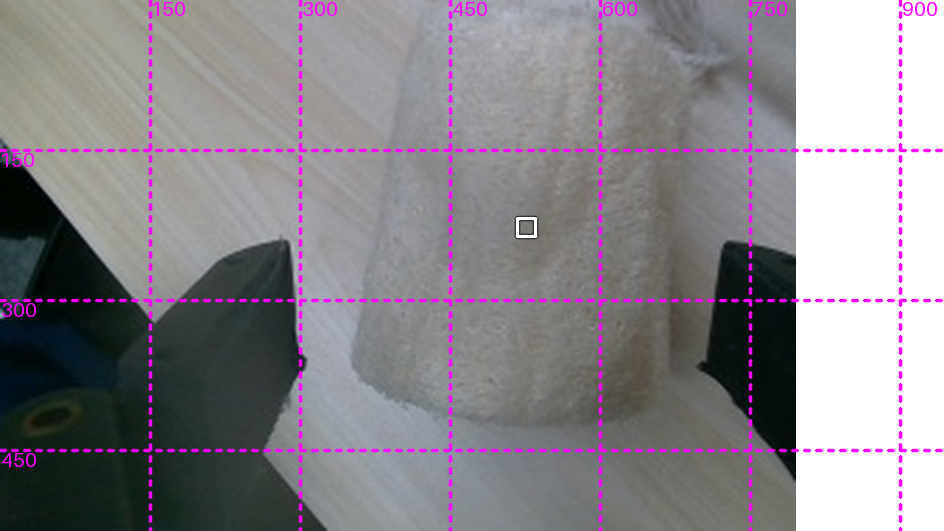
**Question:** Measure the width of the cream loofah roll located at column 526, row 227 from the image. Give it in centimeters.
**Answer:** 5.7 centimetres

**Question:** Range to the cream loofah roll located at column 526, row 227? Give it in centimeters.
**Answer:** 10.9 centimetres

